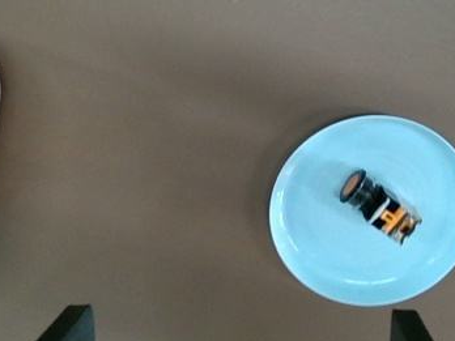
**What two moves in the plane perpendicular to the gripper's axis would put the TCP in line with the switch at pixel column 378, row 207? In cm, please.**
9.6 to the right, then 2.9 down

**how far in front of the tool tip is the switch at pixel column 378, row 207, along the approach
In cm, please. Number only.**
26.3

